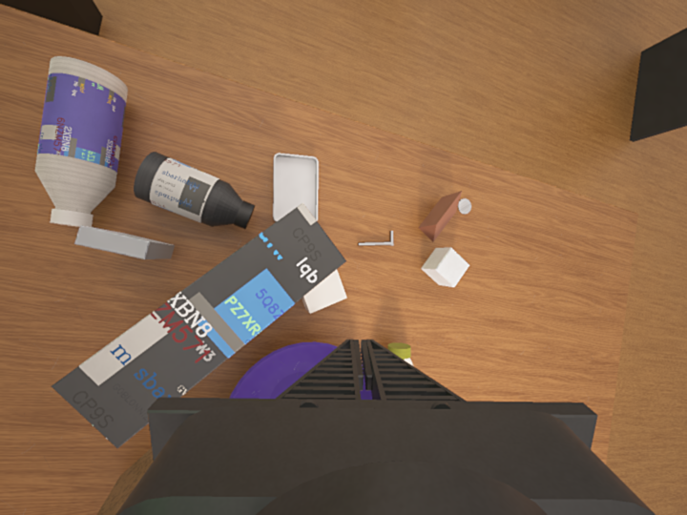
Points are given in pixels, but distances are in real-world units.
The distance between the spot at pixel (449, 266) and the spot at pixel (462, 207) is 4.2 inches.
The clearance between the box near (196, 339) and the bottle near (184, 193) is 0.8 inches.
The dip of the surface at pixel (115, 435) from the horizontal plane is 0 deg.
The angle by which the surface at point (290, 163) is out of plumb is 89 deg.
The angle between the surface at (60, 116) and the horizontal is 9 deg.
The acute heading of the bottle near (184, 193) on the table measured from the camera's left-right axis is 21 deg.
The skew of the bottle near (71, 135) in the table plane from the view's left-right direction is 83 deg.
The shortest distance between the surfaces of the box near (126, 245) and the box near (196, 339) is 1.7 inches.
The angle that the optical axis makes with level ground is 73 deg.
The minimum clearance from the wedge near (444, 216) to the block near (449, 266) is 0.4 inches.
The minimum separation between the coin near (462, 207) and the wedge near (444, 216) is 0.2 inches.
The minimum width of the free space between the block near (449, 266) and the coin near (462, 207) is 2.7 inches.
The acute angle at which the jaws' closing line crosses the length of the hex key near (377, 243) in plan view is 3 deg.
